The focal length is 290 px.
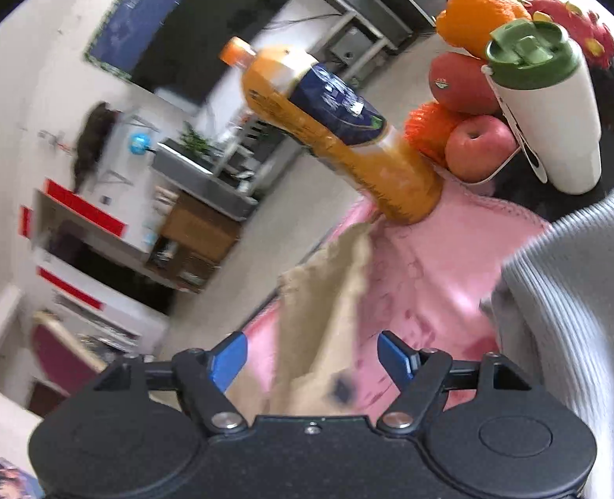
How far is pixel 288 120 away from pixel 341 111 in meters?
0.05

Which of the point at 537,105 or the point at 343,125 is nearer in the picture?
the point at 537,105

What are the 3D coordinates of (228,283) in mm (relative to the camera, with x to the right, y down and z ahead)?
(-584, 245, 2092)

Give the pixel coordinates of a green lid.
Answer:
[533,59]

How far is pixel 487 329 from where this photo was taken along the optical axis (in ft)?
0.70

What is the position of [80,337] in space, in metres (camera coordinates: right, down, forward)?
(-3.634, 1.316, 3.422)

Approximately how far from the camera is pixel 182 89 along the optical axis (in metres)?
1.82

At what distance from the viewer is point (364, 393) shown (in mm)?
287

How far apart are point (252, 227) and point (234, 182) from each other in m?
0.40

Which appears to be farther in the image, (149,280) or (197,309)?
(149,280)

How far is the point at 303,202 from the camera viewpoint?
5.504ft

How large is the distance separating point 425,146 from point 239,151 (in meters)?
2.04

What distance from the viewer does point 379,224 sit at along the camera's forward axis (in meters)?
0.39

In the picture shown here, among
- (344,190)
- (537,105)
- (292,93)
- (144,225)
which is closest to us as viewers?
(537,105)

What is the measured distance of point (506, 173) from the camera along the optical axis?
0.24 m

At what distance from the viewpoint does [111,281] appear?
143.00 inches

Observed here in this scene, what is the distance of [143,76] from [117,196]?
113.0cm

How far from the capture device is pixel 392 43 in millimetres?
1643

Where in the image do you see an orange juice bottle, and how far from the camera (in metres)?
(338, 125), 0.267 metres
